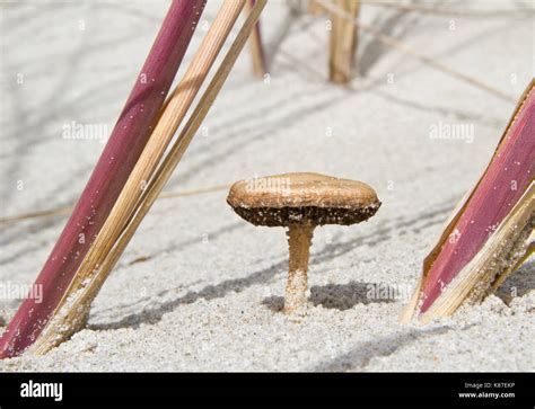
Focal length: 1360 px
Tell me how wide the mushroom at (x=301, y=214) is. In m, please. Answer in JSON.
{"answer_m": 0.024}
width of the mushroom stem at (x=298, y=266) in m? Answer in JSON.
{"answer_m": 0.003}
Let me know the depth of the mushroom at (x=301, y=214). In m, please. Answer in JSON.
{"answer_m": 0.245}
